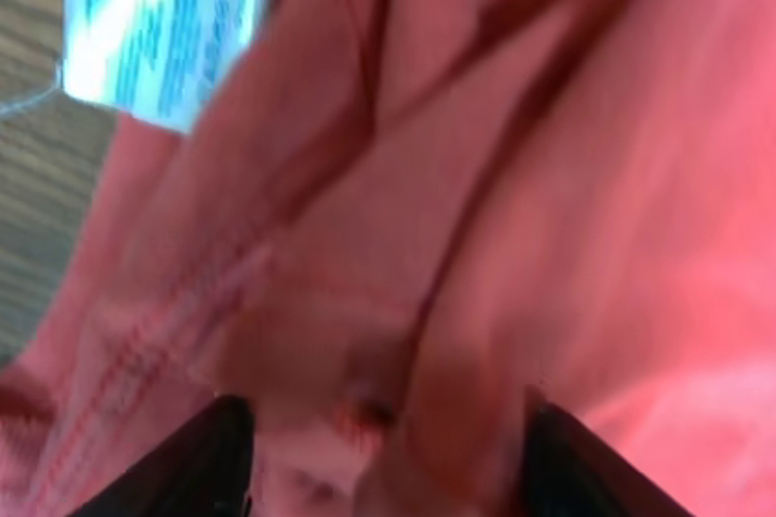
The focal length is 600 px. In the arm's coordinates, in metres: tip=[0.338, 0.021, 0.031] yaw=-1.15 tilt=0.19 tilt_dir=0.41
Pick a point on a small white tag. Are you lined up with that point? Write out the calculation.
Small white tag: pixel (161, 26)
Spot straight below the gripper: (388, 379)
Offset right in the picture ≈ -0.042 m
Offset up in the picture ≈ 0.062 m
Picture right, in the arm's axes = (cos(yaw), sin(yaw)) = (cos(-1.15), sin(-1.15)) = (0.408, -0.913)
Picture up, in the arm's axes = (-sin(yaw), cos(yaw)) = (0.913, 0.408)
Move = offset right × picture right + offset up × picture up = -0.042 × (0.408, -0.913) + 0.062 × (0.913, 0.408) = (0.039, 0.064) m
New position = tip + move = (0.338, 0.021) + (0.039, 0.064) = (0.377, 0.085) m
Length of the move = √(0.039² + 0.064²) = 0.075 m
Lined up (within 0.02 m)? 0.075 ≥ 0.02, so no
